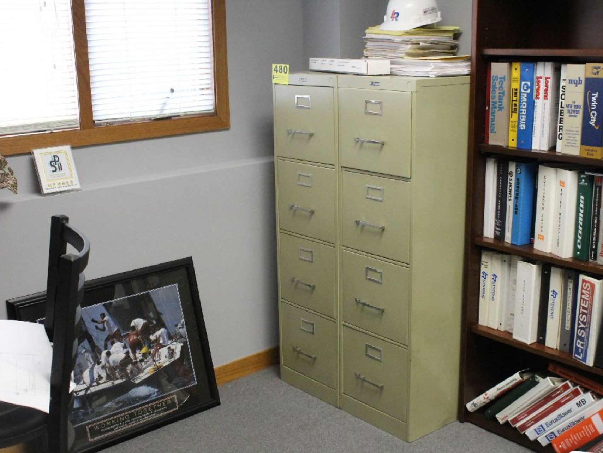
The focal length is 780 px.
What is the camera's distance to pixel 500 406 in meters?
2.74

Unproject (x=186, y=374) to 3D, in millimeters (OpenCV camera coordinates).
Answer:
(-431, 552, 2905)

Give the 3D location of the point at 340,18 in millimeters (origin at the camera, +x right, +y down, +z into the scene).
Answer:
(153, -814, 3042)

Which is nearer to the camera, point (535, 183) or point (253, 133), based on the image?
point (535, 183)

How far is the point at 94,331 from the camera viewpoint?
8.87 feet

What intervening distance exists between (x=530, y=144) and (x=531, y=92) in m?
0.16

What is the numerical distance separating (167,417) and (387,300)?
0.91 meters

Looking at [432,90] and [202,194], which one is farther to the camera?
[202,194]

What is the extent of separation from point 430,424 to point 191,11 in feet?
5.77

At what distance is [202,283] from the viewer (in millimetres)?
3045

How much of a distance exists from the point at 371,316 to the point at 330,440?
1.49 ft

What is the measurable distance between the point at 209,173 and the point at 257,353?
813 millimetres

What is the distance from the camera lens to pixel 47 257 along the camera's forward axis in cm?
262

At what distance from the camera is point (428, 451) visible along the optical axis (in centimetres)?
263

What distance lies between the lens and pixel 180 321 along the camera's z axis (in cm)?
290

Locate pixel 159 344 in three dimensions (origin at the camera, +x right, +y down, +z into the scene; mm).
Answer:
(-519, 432, 2844)

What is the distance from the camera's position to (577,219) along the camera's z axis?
240 cm

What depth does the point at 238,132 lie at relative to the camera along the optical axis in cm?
312

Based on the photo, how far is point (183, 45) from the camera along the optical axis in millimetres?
2944

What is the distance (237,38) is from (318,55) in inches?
14.1

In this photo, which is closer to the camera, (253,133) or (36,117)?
(36,117)
